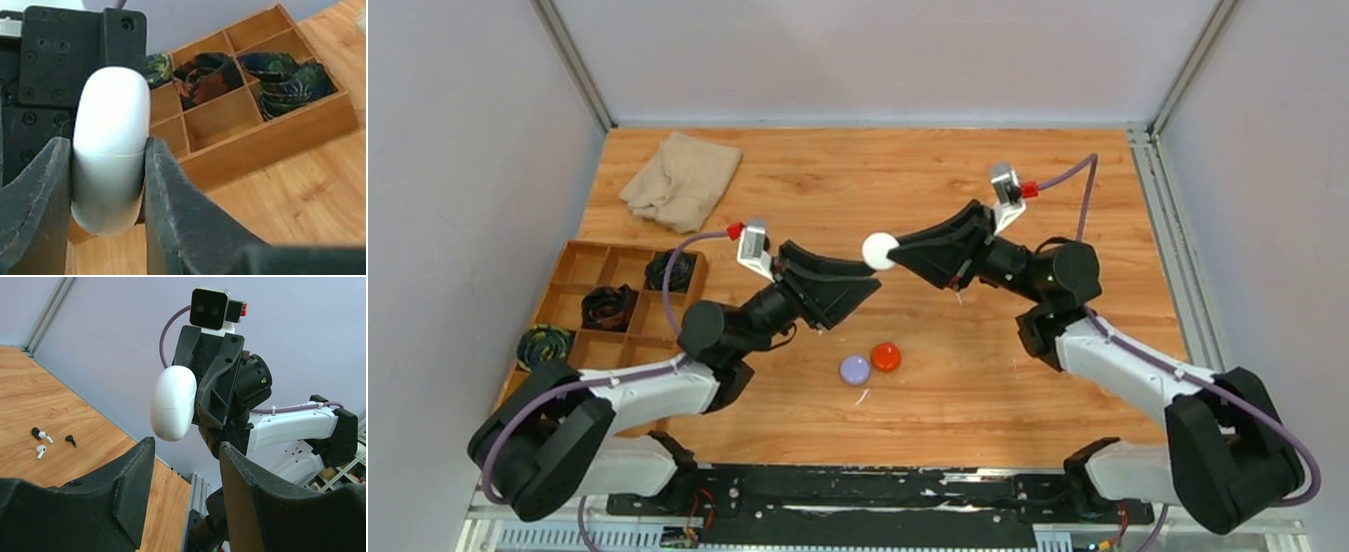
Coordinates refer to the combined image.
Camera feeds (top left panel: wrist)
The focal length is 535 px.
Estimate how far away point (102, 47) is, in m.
0.258
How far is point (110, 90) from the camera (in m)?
0.144
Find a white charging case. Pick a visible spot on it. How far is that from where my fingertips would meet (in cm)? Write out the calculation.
Where the fingertips would meet: at (108, 152), depth ≈ 14.9 cm
White charging case: at (111, 106), depth ≈ 14.0 cm
Forward = object depth - fingertip depth = 14.0 - 14.9 = -0.9 cm
Right of the fingertips ≈ 0.1 cm
Down from the fingertips ≈ -1.3 cm
Straight-line distance = sqrt(forward^2 + right^2 + down^2) = sqrt((-0.9)^2 + 0.1^2 + (-1.3)^2) = 1.6 cm
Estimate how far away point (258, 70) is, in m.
0.585
